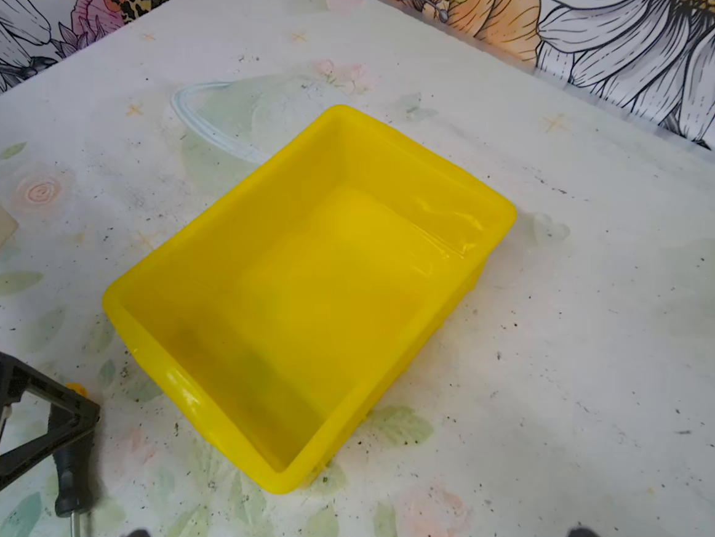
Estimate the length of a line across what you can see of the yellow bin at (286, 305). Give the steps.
True size ≈ 24.6 cm
Opposite edges: (186, 414), (411, 140)
Apparent size = √((411 - 186)² + (414 - 140)²) = 355 px
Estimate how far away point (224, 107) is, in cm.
47.2
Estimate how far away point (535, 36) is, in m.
0.49
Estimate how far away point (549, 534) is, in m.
0.27
